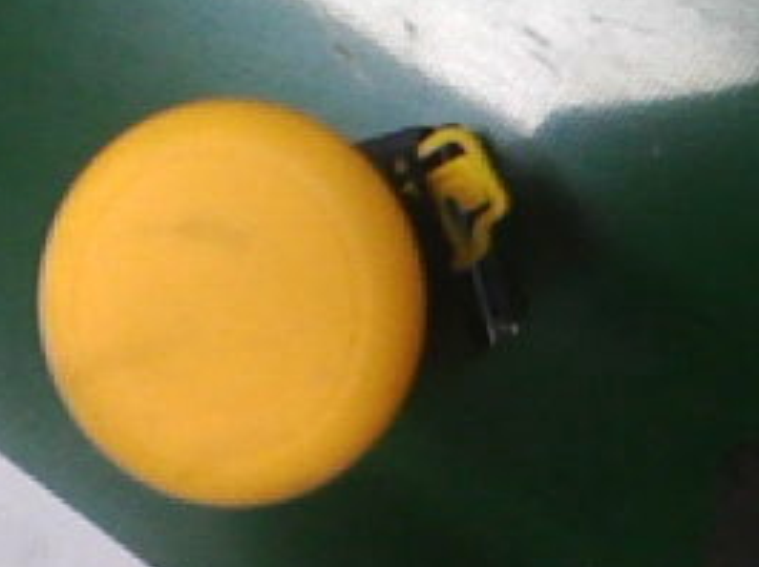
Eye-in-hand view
the yellow button camera depth	13.5 cm.
the yellow button_width	3.9 cm.
